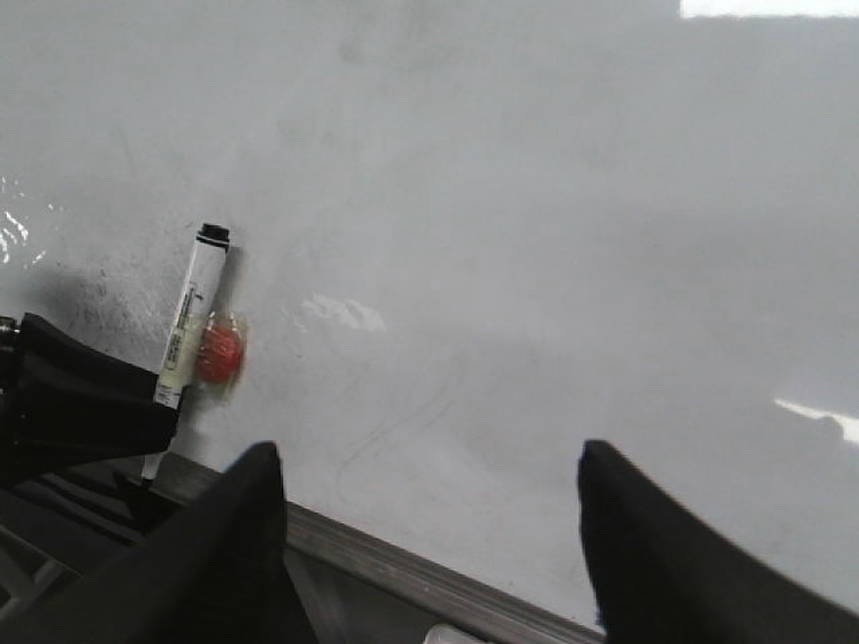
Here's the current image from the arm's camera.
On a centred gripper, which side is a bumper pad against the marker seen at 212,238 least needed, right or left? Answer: Right.
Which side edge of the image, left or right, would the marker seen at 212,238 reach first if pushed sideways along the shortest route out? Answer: Left.
